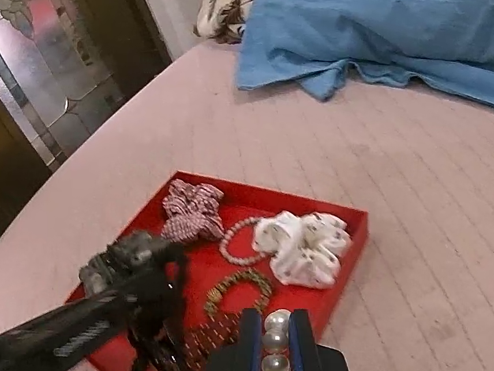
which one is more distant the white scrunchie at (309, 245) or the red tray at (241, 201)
The red tray

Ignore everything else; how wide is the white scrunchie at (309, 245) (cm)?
7.8cm

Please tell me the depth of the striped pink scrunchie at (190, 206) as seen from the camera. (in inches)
14.5in

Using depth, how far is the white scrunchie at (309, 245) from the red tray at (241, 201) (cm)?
11.7cm

